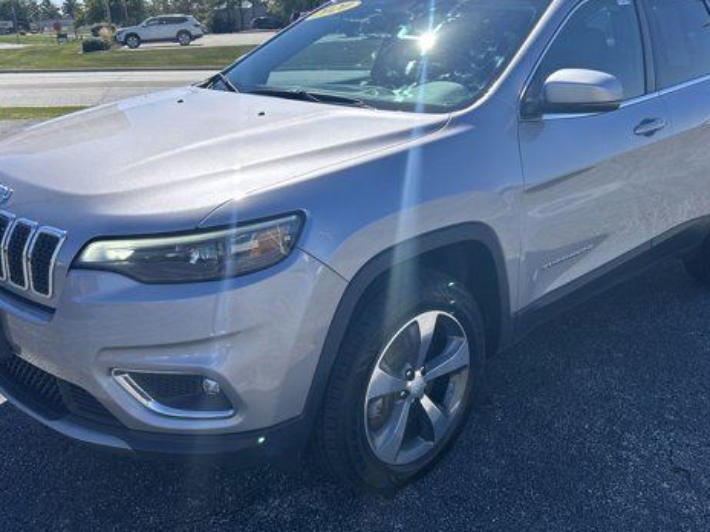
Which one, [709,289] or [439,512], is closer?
[439,512]

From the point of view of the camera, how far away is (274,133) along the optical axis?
2672 mm

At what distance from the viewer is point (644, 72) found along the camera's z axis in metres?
3.62

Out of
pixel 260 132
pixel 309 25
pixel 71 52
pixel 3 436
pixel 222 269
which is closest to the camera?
pixel 222 269

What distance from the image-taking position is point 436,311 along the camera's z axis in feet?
8.78

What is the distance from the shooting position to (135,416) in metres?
2.22

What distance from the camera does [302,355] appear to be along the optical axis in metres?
2.26

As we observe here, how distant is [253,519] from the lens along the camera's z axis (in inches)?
106

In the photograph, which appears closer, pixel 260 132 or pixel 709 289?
pixel 260 132

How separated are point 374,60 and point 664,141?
146 centimetres

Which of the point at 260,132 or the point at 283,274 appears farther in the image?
the point at 260,132

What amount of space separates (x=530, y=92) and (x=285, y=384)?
1.52 m

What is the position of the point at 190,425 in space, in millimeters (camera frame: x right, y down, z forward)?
(-478, 463, 2211)

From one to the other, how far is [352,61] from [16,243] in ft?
5.95

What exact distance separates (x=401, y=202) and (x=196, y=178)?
0.65 meters

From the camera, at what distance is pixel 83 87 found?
2060 cm

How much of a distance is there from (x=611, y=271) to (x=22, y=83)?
920 inches

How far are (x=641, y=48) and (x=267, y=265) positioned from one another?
2450 mm

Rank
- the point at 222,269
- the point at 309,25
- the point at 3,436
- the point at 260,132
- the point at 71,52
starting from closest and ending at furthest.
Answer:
the point at 222,269 < the point at 260,132 < the point at 3,436 < the point at 309,25 < the point at 71,52

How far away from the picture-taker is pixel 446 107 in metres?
2.83

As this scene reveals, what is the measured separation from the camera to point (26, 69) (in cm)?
2980

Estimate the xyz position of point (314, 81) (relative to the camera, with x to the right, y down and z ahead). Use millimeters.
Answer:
(-185, -840, 3414)

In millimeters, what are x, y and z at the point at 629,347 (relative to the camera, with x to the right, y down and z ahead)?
(1428, 424, 3941)
